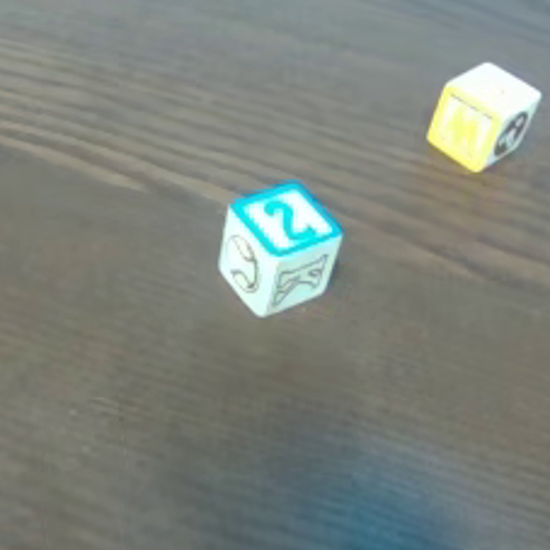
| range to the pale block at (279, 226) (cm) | 26.1 |
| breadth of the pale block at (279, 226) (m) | 0.043 |
